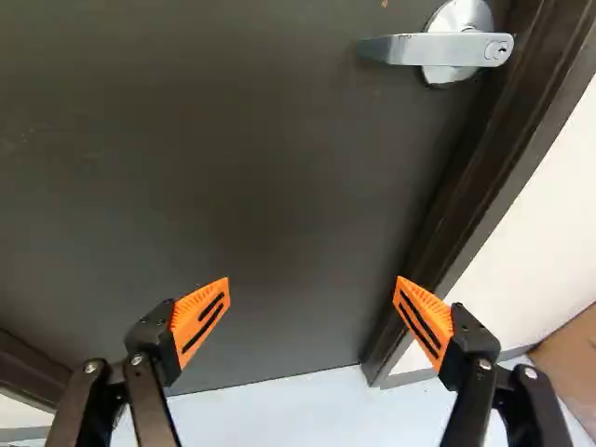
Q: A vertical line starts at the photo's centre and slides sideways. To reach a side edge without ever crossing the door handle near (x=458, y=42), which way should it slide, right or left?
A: Left
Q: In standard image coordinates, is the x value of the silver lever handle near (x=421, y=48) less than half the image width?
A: No
